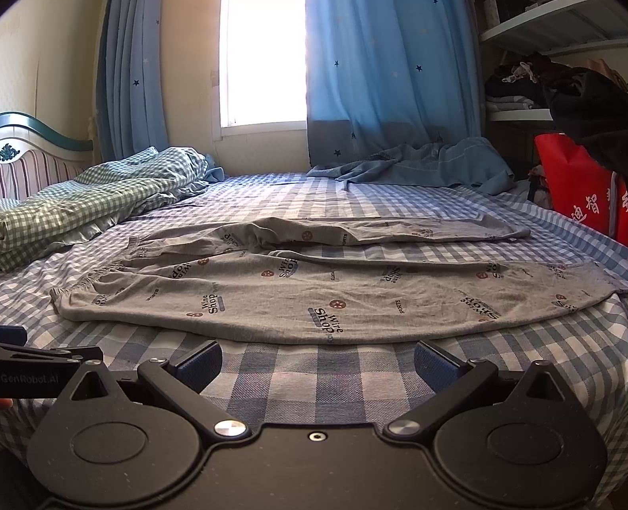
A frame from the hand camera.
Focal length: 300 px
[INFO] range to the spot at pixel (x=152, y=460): 4cm
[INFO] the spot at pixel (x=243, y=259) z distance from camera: 40cm
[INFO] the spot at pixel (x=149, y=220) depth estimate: 76cm
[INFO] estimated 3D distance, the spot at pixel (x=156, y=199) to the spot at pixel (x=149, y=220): 15cm
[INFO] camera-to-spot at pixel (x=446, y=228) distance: 56cm
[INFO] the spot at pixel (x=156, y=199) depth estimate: 87cm
